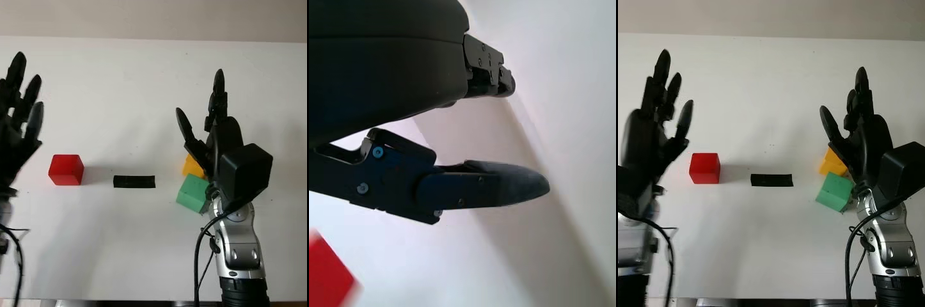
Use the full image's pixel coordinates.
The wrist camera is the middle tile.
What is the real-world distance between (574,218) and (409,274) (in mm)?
293

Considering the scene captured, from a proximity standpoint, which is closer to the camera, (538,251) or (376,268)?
(376,268)

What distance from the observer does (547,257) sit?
16.64 inches

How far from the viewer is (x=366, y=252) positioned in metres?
0.257

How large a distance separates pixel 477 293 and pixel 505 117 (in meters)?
0.258

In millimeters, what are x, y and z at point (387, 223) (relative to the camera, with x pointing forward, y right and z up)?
(280, -85, -79)

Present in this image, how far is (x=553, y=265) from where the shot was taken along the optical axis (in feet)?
1.402

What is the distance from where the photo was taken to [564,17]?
1.090 feet

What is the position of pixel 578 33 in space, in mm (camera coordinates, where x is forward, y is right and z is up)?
(334, 151, 157)

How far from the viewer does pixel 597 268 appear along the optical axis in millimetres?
449

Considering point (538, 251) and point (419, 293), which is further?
point (538, 251)

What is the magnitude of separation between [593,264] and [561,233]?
0.288ft

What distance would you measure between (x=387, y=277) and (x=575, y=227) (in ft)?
1.048

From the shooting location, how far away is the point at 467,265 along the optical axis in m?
0.328

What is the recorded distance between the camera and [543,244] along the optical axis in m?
0.419

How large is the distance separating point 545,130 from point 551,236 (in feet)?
0.573

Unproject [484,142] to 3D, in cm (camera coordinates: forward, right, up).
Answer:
(41.3, 3.5, 1.8)

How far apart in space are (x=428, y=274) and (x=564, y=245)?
256mm

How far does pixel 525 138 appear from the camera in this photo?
413mm

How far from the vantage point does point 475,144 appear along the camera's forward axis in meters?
0.413
